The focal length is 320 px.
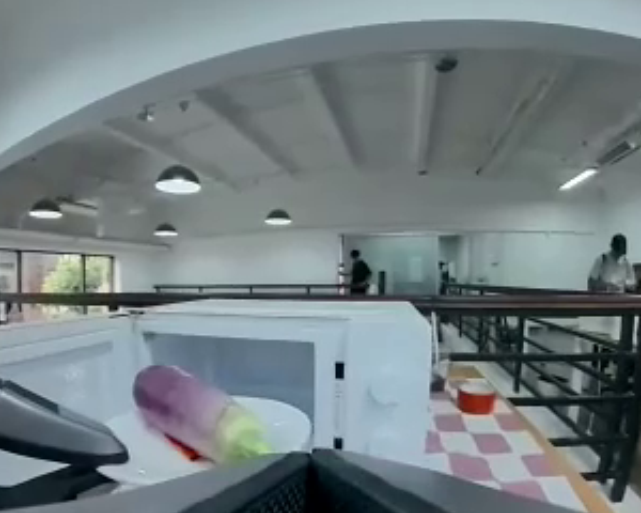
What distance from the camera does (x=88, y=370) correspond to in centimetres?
37.0

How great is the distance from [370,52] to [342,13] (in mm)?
229

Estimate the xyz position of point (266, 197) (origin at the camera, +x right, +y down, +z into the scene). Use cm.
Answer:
(-111.6, -122.2, 659.2)

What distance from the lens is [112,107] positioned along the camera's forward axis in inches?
70.73

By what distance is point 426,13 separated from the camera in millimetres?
1249

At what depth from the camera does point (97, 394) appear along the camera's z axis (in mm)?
379

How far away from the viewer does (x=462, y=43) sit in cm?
135.3

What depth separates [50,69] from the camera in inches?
76.05

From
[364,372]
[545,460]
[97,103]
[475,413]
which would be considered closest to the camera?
[364,372]

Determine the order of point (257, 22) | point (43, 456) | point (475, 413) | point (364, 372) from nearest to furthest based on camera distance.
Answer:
point (43, 456), point (364, 372), point (475, 413), point (257, 22)

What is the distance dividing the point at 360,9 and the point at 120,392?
5.574 feet

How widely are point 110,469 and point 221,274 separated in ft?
22.404

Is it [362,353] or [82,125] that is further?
[82,125]

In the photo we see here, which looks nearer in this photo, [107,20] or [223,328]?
[223,328]

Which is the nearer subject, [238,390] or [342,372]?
[342,372]

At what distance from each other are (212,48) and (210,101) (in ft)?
9.269

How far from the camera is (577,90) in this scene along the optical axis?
3.242m

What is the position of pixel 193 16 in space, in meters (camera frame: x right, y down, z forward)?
(-0.701, -1.383, 1.565)

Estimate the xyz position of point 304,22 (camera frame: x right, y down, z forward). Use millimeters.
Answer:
(-68, -1116, 1383)

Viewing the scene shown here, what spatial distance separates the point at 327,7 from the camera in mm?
1364

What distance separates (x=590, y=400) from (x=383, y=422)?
4.098 ft

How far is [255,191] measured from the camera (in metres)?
6.626

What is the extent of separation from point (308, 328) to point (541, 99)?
15.626 ft
